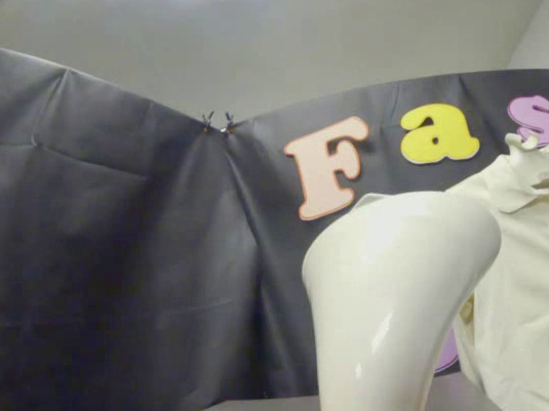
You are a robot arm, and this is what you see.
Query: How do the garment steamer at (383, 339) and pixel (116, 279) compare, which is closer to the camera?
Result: the garment steamer at (383, 339)
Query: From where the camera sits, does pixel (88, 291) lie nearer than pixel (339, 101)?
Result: yes
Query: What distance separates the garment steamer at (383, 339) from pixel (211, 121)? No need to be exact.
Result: 128 centimetres
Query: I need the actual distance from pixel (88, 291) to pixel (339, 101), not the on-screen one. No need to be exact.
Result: 96 centimetres
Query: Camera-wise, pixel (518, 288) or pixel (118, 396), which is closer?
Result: pixel (518, 288)
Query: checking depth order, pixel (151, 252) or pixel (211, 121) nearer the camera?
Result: pixel (151, 252)
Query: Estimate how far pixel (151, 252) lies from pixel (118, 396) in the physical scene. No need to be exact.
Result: 37 centimetres
